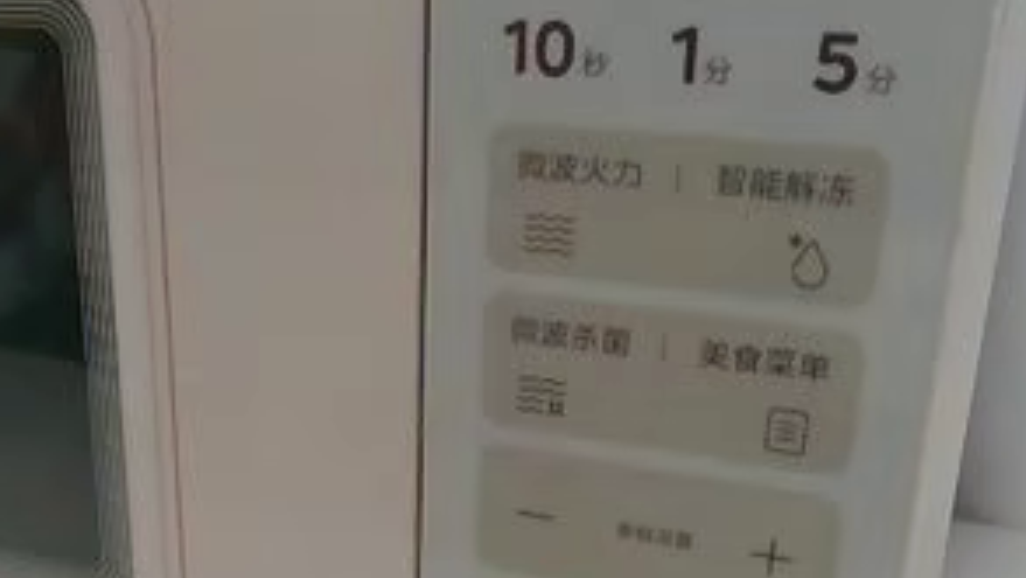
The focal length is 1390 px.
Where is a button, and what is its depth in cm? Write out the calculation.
Position in the image: (726, 548)
Edges: (479, 512), (833, 564)
Apparent size = sqrt((833 - 479)^2 + (564 - 512)^2) = 358 px
Actual size: about 5.6 cm
Depth = focal length * actual size / apparent size = 1390 * 5.6 / 358 = 21.7 cm
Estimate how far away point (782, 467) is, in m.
0.207
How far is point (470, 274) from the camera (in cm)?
21.7
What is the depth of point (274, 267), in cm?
23.2
